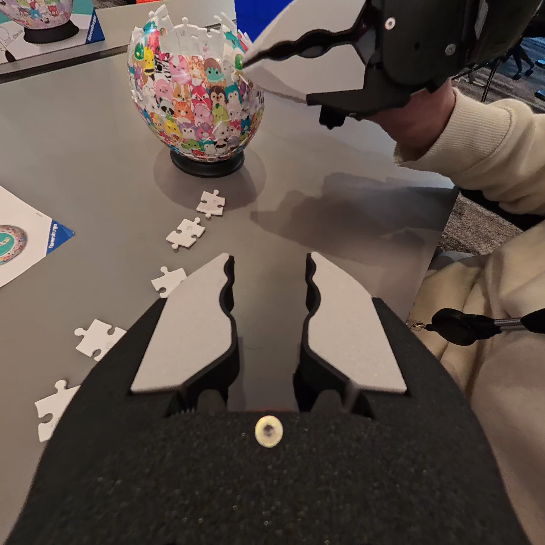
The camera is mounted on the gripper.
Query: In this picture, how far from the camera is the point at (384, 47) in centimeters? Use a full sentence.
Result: The camera's distance to the point at (384, 47) comes out to 15.2 cm.
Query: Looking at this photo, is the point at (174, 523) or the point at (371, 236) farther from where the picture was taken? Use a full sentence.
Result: Measured from the camera, the farther of the point at (174, 523) and the point at (371, 236) is the point at (371, 236).
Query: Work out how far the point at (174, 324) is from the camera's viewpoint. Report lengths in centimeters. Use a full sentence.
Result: From the lens, the point at (174, 324) is about 8.0 cm away.
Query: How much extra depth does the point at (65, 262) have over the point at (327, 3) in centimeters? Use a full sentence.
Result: Depth-wise, the point at (65, 262) exceeds the point at (327, 3) by 4.7 cm.
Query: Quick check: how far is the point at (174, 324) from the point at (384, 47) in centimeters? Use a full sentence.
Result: The point at (174, 324) and the point at (384, 47) are 21.2 cm apart.
